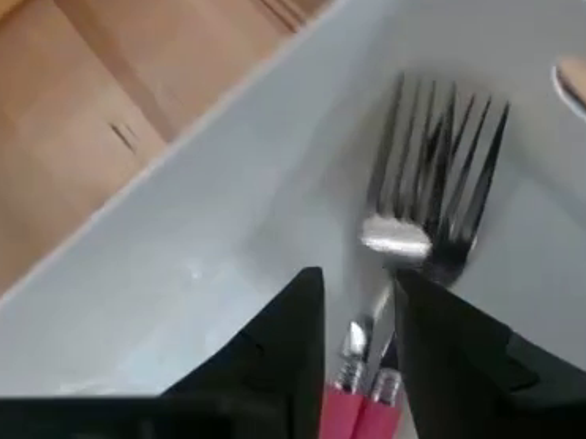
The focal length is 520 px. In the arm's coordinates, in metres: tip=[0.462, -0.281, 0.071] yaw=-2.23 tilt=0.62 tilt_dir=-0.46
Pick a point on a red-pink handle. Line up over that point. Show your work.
Red-pink handle: at (340, 411)
Going straight down, the gripper lands at: (375, 303)
Offset right in the image ≈ -0.011 m
Offset up in the image ≈ -0.034 m
Image right, in the arm's axes = (cos(yaw), sin(yaw)) = (cos(-2.23), sin(-2.23)) = (-0.612, -0.790)
Image up, in the arm's axes = (-sin(yaw), cos(yaw)) = (0.790, -0.612)
Move = offset right * image right + offset up * image up = -0.011 * (-0.612, -0.790) + (-0.034) * (0.790, -0.612) = (-0.020, 0.029) m
Goal = tip + move = (0.462, -0.281) + (-0.020, 0.029) = (0.442, -0.252) m
Length of the move = sqrt((-0.020)^2 + 0.029^2) = 0.035 m
Lined up before the move (within 0.02 m)? 0.035 >= 0.02, so no
